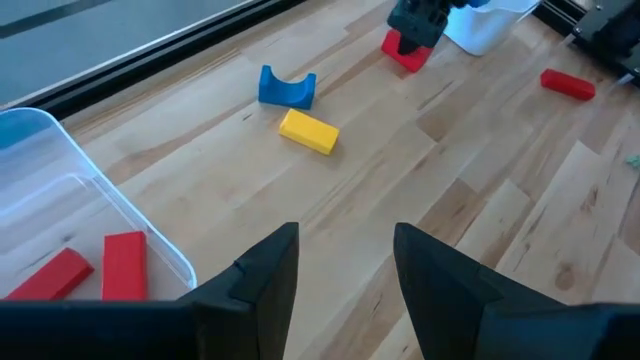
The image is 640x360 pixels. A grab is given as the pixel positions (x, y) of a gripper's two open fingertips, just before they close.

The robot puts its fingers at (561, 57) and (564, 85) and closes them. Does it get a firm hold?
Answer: No

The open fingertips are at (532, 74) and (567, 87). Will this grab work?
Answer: No

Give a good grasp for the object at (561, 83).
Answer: [[539, 70], [591, 101]]

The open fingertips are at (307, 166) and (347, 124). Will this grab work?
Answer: Yes

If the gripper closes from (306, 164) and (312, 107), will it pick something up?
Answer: No

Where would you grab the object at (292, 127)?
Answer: [[275, 120], [342, 146]]

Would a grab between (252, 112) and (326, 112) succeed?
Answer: No

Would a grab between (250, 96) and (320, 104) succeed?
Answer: Yes

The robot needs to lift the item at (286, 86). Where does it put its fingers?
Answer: [[252, 91], [318, 94]]

